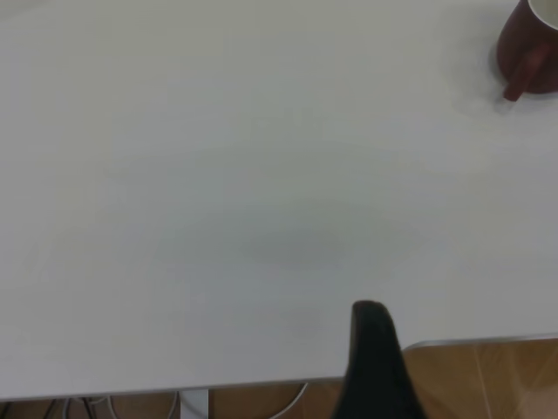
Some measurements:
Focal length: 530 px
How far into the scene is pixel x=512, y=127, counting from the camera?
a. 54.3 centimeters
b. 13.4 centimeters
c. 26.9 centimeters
a.
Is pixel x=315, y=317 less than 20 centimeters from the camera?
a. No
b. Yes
a.
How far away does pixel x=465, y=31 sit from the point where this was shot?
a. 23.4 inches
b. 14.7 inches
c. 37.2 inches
a.
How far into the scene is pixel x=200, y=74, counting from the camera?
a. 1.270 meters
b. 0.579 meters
b.
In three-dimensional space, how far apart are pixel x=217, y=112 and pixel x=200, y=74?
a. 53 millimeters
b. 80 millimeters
a.
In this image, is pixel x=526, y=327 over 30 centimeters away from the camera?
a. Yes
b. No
a.
